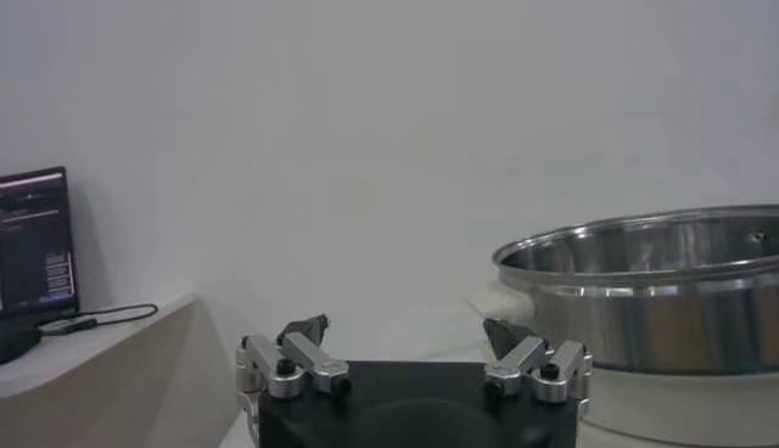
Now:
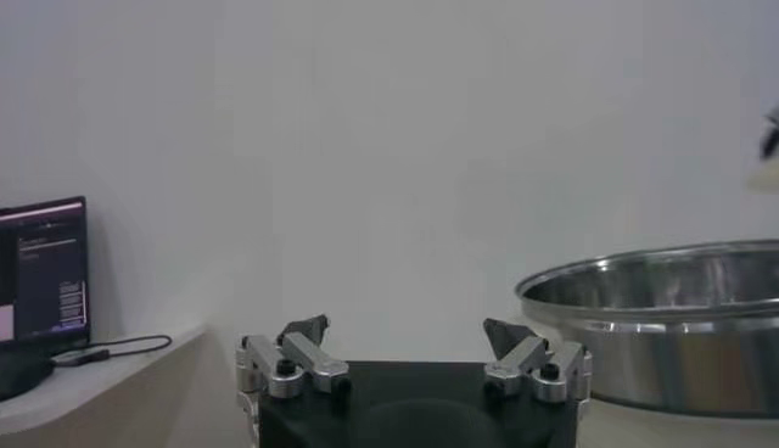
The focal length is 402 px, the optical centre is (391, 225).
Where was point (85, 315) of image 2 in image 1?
[73, 286]
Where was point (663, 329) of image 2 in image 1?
[632, 292]
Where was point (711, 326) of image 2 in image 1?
[675, 289]
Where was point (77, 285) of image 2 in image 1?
[62, 256]
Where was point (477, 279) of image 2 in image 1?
[462, 247]
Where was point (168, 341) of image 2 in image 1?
[155, 310]
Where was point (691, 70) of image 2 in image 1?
[682, 34]
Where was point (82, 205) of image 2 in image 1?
[62, 175]
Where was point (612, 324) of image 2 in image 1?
[583, 289]
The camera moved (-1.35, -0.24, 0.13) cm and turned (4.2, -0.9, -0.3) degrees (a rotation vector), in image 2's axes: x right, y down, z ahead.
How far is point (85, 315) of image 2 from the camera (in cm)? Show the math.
Match in image 1: (73, 286)
Lens distortion: small
Without the rotation = (73, 286) rotated by (-4.2, 0.9, 0.3) degrees = (78, 314)
Shift in x = 78 - 85 = -7 px, too small to triangulate
Depth by eye ~ 66.6 cm
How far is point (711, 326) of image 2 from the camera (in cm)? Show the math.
Match in image 1: (675, 289)
Lens distortion: small
Without the rotation = (675, 289) rotated by (-4.2, 0.9, 0.3) degrees = (688, 322)
Shift in x = 688 - 711 = -23 px
Pixels from centre = 688 - 391 = 297 px
Depth = (focal length * move right - pixels from centre * move ahead) / shift = (402 * (-1.35) - 297 * 0.13) / (-23) = (-542.7 - 38.61) / (-23) = -581.31 / (-23) = 25.3 cm
